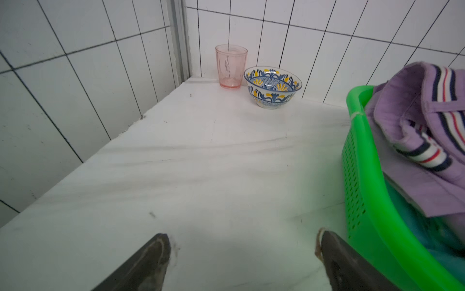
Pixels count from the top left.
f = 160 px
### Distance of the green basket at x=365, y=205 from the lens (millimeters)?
109 mm

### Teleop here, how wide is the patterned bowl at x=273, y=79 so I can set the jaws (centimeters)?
12.5 cm

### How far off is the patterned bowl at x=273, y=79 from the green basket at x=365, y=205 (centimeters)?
34.3 cm

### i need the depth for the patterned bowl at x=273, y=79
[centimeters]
39.7 cm

